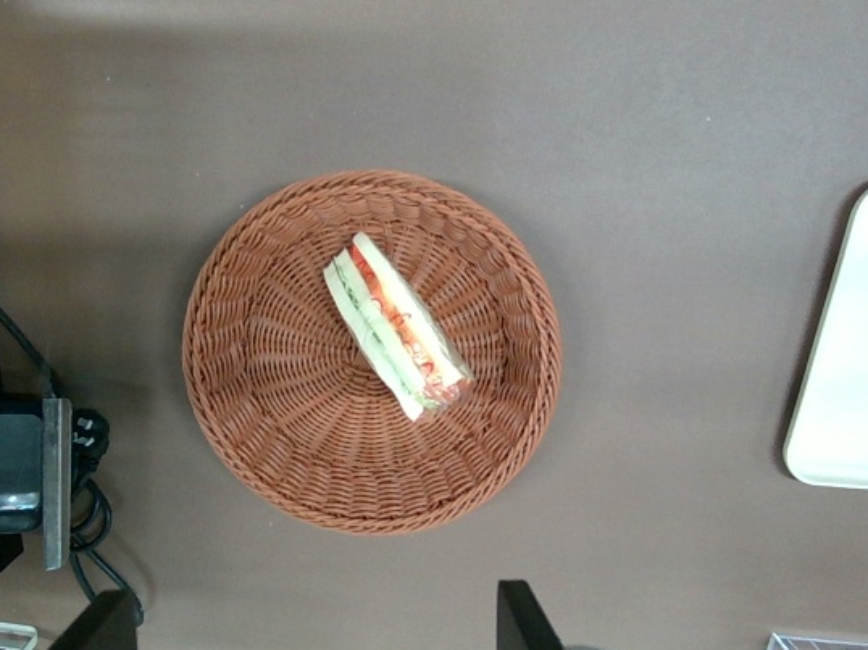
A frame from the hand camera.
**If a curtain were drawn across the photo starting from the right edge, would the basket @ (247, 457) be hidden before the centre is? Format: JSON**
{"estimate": "no"}

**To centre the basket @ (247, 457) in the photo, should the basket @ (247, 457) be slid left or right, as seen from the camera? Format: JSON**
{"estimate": "right"}

